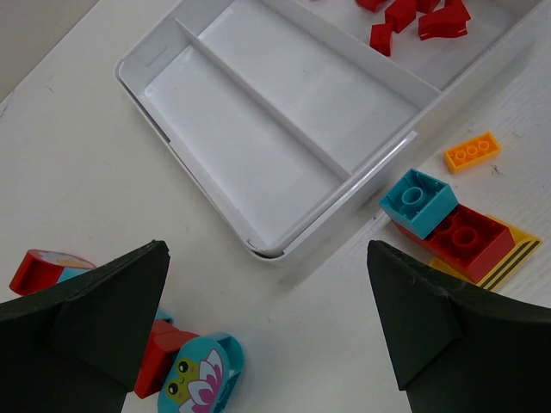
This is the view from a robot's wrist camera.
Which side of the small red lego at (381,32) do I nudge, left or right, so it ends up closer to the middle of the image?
right
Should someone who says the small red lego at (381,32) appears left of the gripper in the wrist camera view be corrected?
yes
